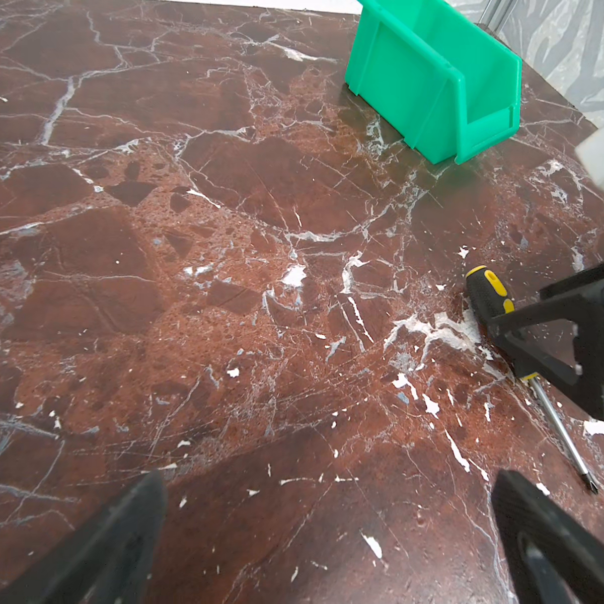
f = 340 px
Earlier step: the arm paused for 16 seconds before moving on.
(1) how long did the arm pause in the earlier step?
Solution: It paused for 16 seconds.
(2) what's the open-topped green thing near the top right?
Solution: It's a plastic storage bin.
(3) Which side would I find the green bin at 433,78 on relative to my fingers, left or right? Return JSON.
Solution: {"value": "right"}
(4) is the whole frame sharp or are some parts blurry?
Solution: The tabletop is mostly sharp, but the dark fingers at the bottom corners are blurry.
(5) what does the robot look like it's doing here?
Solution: A black gripper at the right seems to be grasping or releasing a screwdriver on the table.
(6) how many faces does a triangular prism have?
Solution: A triangular prism has five faces.
